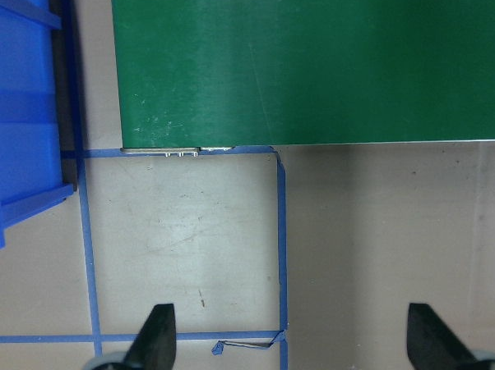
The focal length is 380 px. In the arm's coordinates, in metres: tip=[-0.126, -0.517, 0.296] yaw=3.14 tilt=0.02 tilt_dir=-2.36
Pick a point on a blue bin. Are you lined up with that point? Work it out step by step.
Blue bin: at (31, 187)
Going straight down, the gripper lands at: (274, 196)
Offset right in the picture: about -0.253 m
Offset up in the picture: about 0.027 m
Picture right, in the arm's axes = (cos(yaw), sin(yaw)) = (cos(3.14), sin(3.14)) = (-1.000, 0.002)
Picture up, in the arm's axes = (-sin(yaw), cos(yaw)) = (-0.002, -1.000)
Move = offset right * picture right + offset up * picture up = -0.253 * (-1.000, 0.002) + 0.027 * (-0.002, -1.000) = (0.253, -0.028) m
Goal = tip + move = (-0.126, -0.517) + (0.253, -0.028) = (0.127, -0.545) m
Length of the move = sqrt(0.253^2 + (-0.028)^2) = 0.255 m
Lined up (within 0.02 m)? 0.255 >= 0.02, so no
